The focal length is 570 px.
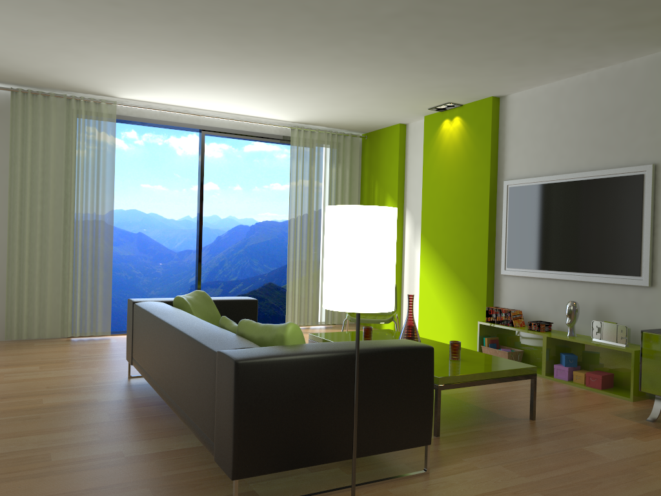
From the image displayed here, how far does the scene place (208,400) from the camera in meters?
2.59

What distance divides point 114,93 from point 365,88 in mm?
2696

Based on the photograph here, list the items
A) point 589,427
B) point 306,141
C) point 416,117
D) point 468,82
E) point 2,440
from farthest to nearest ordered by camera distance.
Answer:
point 306,141, point 416,117, point 468,82, point 589,427, point 2,440

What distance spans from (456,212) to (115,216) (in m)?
8.53

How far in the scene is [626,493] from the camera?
8.57 feet

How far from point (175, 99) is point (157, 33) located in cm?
201

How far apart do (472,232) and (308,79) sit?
2.29 meters

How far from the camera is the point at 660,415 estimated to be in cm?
387

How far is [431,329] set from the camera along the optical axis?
6545mm

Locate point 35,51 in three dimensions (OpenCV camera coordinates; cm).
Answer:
(-247, -164, 479)

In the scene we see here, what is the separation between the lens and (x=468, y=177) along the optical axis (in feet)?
19.9

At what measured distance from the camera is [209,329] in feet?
9.96

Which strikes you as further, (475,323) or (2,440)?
(475,323)

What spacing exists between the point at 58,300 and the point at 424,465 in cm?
464

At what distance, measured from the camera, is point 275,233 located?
13.3 meters

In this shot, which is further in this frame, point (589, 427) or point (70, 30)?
point (70, 30)

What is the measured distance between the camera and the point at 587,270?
486 centimetres

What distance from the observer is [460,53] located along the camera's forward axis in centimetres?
455

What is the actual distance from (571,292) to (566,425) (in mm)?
1733

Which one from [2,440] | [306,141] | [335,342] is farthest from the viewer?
[306,141]

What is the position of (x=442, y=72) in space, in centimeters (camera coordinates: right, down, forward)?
(98, -155, 503)

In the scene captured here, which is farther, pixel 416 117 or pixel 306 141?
pixel 306 141

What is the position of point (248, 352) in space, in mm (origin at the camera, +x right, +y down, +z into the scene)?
(-344, 441, 2409)
